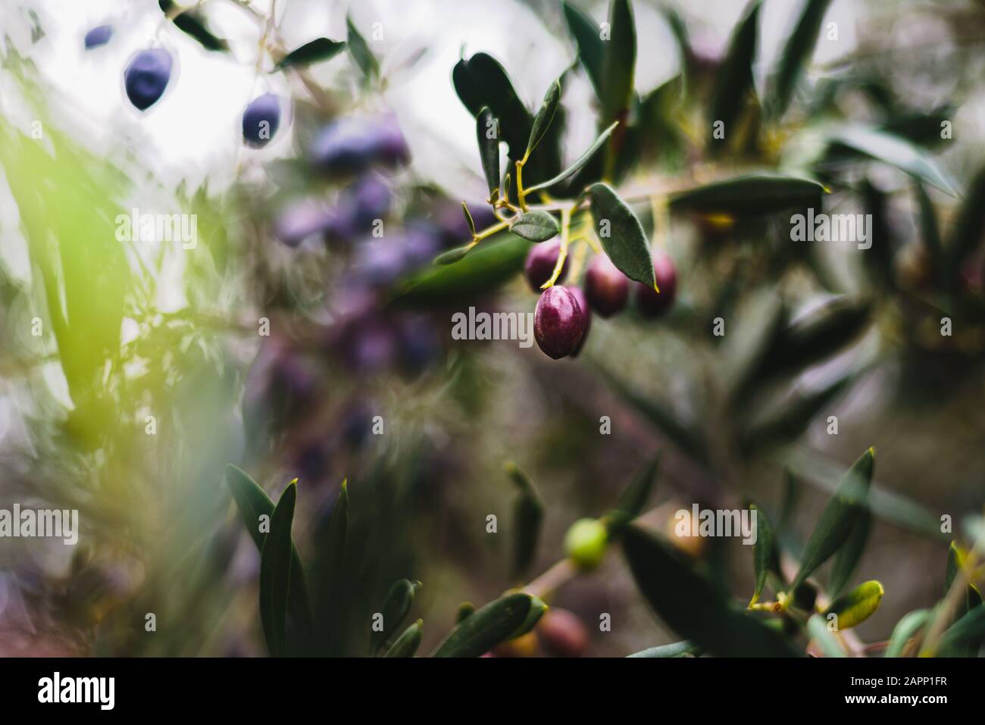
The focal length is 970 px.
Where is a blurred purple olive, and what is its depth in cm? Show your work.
Pixel: (606, 287)
Edge pixels: (598, 254), (613, 314)
Span in the image = sqrt((613 - 598)^2 + (314 - 254)^2) = 62 px
Actual span: about 1.7 cm
Depth = focal length * actual span / span in the image = 970 * 1.7 / 62 = 26.6 cm
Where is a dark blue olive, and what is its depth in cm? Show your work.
Pixel: (148, 77)
Edge pixels: (135, 105), (160, 48)
Span in the image = sqrt((160 - 135)^2 + (105 - 48)^2) = 62 px
Actual span: about 1.9 cm
Depth = focal length * actual span / span in the image = 970 * 1.9 / 62 = 29.7 cm
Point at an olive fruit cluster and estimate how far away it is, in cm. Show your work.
Pixel: (589, 298)
Edge pixels: (536, 308), (676, 281)
Span in the image = sqrt((676 - 536)^2 + (308 - 281)^2) = 143 px
Actual span: about 3.9 cm
Depth = focal length * actual span / span in the image = 970 * 3.9 / 143 = 26.5 cm
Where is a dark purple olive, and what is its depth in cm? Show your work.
Pixel: (558, 322)
Edge pixels: (558, 285), (560, 358)
Span in the image = sqrt((560 - 558)^2 + (358 - 285)^2) = 73 px
Actual span: about 1.8 cm
Depth = focal length * actual span / span in the image = 970 * 1.8 / 73 = 23.9 cm
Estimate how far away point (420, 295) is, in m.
0.299
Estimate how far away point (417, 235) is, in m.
0.361
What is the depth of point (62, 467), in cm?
37.2
